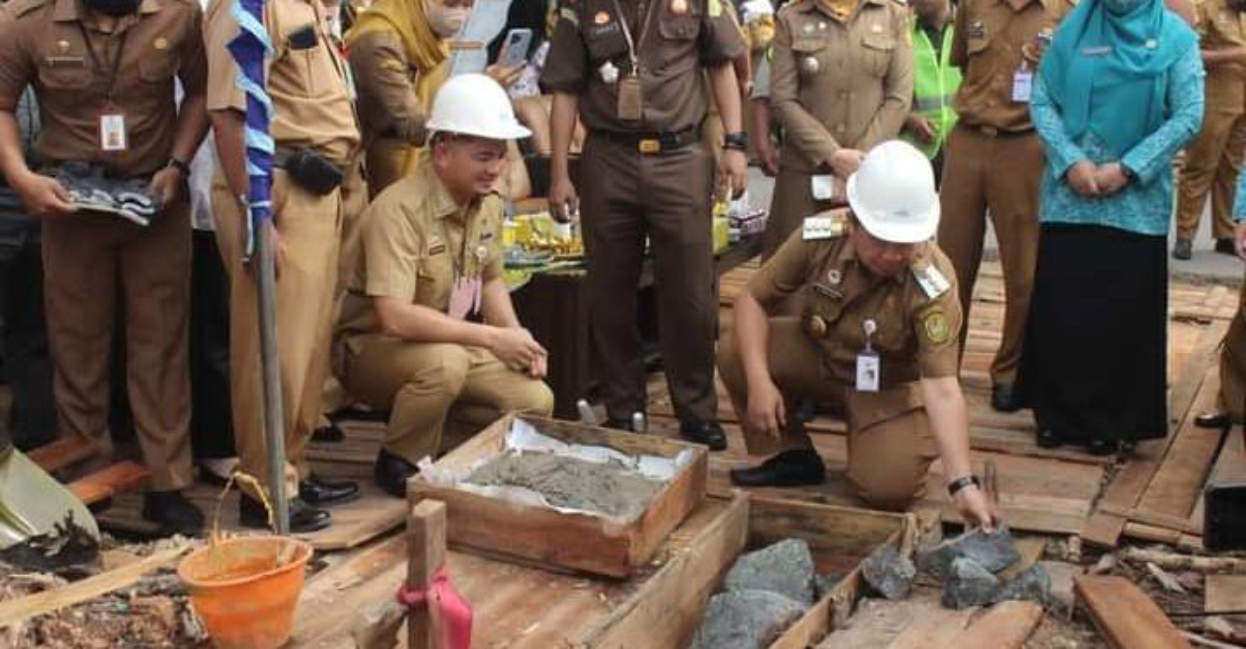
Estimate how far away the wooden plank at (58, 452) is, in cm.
473.0
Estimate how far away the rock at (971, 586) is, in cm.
405.5
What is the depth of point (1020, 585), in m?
4.090
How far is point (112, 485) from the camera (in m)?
4.645
